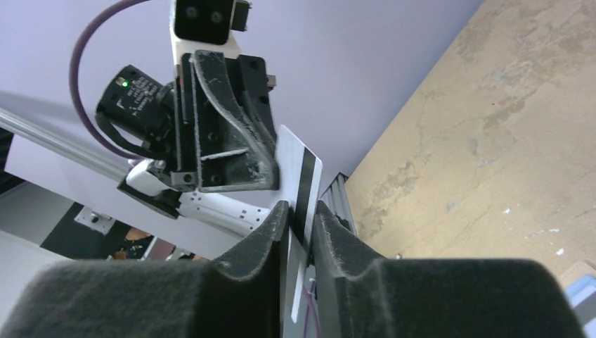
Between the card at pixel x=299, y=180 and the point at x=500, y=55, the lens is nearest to the card at pixel x=299, y=180.
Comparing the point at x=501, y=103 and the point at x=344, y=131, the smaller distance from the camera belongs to the point at x=501, y=103.
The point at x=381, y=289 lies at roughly 0.034 m from the camera.
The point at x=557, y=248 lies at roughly 0.270 m from the camera.
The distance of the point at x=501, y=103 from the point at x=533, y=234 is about 0.207 m.
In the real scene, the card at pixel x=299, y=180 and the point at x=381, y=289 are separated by 0.103 m, point to point.
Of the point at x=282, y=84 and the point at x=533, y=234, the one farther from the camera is the point at x=282, y=84.
